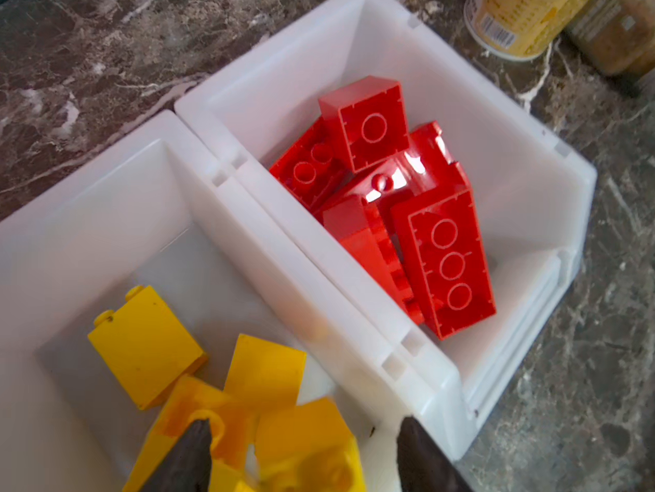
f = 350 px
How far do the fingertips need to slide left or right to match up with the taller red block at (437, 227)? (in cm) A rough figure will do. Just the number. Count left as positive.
-6
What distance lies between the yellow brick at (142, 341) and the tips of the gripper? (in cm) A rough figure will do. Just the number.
9
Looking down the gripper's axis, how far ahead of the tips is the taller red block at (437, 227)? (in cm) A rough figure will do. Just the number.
8
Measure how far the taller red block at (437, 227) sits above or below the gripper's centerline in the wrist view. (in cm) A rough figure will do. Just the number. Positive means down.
-2
